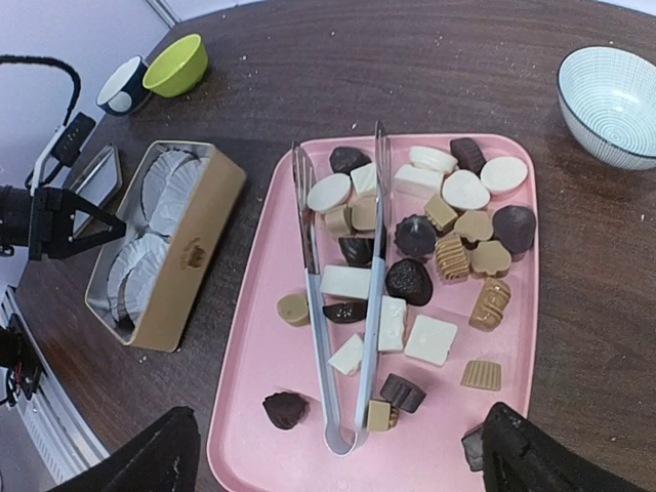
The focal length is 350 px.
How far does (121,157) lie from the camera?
471 mm

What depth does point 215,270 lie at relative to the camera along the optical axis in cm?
31.0

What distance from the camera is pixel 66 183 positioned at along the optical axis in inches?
21.19

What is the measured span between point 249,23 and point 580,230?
0.565 metres

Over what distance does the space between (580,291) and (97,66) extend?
0.899 metres

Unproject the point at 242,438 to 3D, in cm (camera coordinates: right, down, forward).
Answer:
(-7.1, 15.2, 23.7)

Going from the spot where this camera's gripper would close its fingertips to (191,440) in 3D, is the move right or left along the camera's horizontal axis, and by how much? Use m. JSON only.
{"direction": "left", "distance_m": 0.045}

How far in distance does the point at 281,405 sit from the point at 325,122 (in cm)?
25.9

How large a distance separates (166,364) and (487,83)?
15.91 inches

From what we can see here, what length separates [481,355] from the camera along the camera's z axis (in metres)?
0.203

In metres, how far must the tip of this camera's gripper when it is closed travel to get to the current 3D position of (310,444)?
0.155

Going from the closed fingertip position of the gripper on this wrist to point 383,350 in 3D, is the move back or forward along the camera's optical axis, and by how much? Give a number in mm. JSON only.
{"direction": "forward", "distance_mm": 118}

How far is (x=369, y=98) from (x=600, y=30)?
0.959 ft

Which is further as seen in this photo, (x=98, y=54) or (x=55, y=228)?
(x=98, y=54)

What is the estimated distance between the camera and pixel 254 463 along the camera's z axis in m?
0.225

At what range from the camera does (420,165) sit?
25.3cm

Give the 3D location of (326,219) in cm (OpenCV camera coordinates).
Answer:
(-0.5, -1.8, 25.7)

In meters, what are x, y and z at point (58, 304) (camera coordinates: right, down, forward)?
(-0.408, 0.091, 0.401)

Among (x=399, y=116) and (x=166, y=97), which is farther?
(x=166, y=97)

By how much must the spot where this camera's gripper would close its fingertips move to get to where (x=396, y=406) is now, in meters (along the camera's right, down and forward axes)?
(0.036, 0.044, 0.101)

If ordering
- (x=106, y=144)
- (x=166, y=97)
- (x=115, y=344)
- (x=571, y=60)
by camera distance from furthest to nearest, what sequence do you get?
(x=106, y=144)
(x=166, y=97)
(x=115, y=344)
(x=571, y=60)

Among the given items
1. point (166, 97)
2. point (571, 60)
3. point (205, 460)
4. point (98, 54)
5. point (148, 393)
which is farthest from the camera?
point (98, 54)

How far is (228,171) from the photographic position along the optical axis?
30.1 cm

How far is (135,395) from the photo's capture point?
0.951 feet

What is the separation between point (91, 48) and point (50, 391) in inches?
26.74

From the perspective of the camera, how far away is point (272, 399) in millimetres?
226
